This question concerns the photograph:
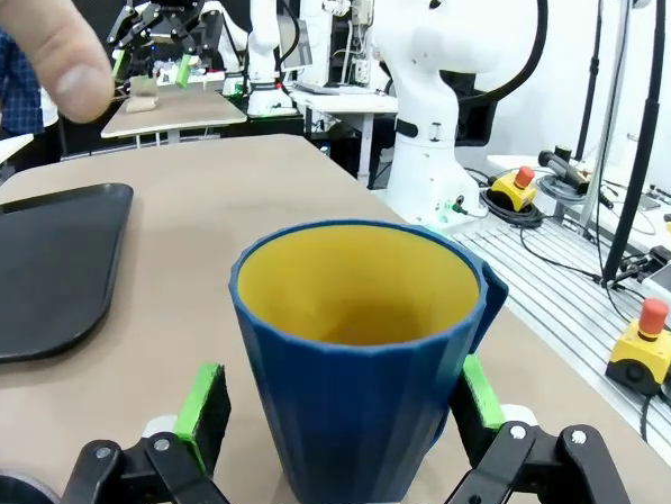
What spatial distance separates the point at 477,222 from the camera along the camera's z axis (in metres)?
0.766

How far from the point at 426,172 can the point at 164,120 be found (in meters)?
1.297

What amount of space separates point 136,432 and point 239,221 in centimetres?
27.7

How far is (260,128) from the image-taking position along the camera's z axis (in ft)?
5.658

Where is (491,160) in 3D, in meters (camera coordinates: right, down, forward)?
(0.432, -0.254, 1.053)

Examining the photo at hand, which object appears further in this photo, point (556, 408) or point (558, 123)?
point (558, 123)

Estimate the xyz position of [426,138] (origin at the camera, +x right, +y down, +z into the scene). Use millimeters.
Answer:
(159, -199, 686)

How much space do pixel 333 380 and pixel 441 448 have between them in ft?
0.458

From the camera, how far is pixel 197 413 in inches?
4.13

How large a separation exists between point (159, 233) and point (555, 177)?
0.914 metres

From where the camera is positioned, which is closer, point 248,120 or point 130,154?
point 130,154

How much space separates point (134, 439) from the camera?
0.614ft

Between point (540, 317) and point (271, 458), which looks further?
point (540, 317)

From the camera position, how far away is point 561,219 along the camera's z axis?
852mm

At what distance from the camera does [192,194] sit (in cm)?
50.2

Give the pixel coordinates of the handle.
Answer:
(491, 307)

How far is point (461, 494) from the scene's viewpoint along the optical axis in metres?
0.072

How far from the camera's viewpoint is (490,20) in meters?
0.549
